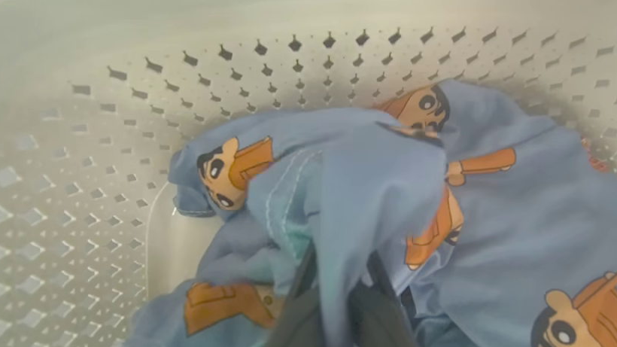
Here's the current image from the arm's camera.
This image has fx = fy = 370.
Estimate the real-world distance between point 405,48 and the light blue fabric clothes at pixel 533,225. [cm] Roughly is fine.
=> Around 9 centimeters
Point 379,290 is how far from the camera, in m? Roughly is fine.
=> Around 0.08 meters
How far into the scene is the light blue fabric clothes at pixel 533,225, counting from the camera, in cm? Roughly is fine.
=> Around 14 centimeters
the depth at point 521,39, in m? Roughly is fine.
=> Around 0.13 meters
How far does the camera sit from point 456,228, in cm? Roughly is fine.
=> Around 15 centimeters
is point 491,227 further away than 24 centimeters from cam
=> No
